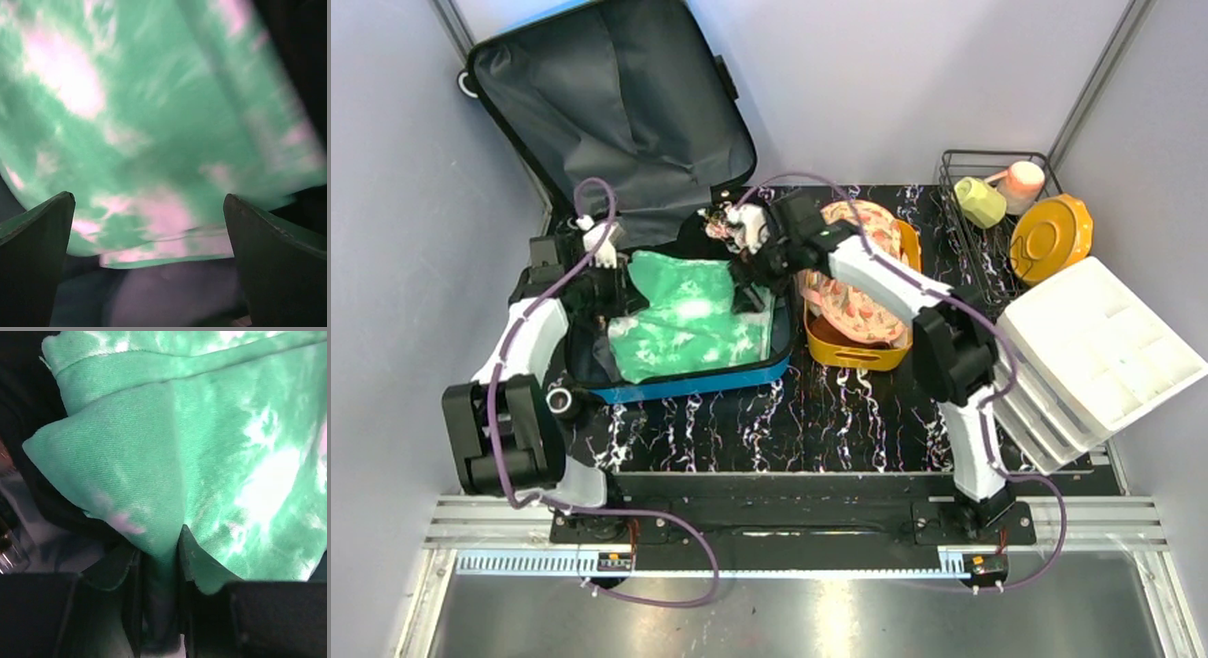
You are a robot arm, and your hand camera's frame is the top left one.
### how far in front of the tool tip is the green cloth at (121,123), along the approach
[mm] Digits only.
48

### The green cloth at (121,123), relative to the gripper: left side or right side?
left

